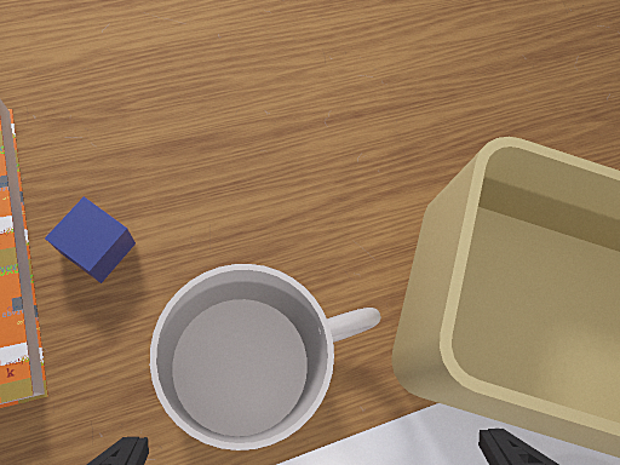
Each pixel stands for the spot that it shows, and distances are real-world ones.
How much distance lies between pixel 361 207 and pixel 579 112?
0.641 feet

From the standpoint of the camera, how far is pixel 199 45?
420mm

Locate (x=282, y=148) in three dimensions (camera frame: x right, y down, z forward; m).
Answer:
(-0.019, -0.059, 0.404)

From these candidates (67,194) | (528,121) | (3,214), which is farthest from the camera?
(528,121)

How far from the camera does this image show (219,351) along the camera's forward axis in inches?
13.91

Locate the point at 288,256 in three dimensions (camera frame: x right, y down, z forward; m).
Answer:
(-0.014, 0.016, 0.381)

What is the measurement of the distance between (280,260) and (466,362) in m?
0.14

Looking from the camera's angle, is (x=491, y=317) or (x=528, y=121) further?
(x=528, y=121)

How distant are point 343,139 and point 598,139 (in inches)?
7.87

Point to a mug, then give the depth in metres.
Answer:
(246, 355), 0.355 metres

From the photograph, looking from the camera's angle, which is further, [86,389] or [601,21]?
[601,21]

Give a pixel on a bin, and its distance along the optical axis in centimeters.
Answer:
(520, 296), 39.1 centimeters

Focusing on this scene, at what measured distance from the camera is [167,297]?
0.36 metres

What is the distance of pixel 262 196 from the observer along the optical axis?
0.39m

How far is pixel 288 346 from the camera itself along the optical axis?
0.36m

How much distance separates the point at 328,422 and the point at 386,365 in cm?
5.1

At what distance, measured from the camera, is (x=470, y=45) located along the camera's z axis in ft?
1.48

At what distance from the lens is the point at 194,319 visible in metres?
0.36

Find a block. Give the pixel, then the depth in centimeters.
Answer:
(91, 239), 33.5 centimeters

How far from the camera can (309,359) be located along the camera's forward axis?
1.139ft
